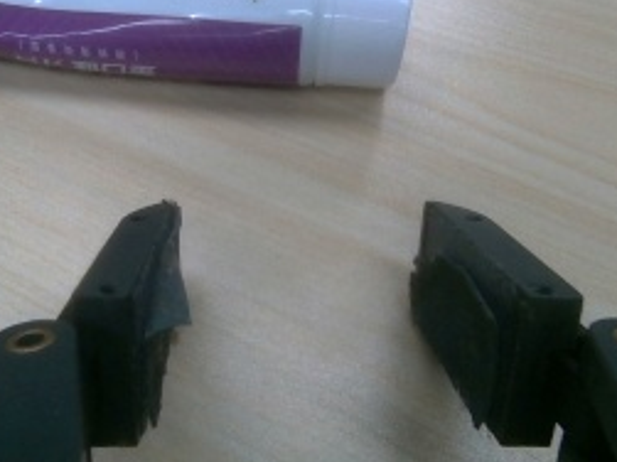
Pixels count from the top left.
The toothpaste tube at 87,6 to point 401,357, how far in mm?
Answer:
That's roughly 107 millimeters.
Find which of point 269,431 and point 185,89 lies farther from the camera.
Answer:
Farther: point 185,89
How much distance lies between point 185,89 and point 497,374, point to point in mm?
Answer:
It's about 103 millimeters.
Is the toothpaste tube at 87,6 at a shallower depth than point 170,460?
Answer:
no
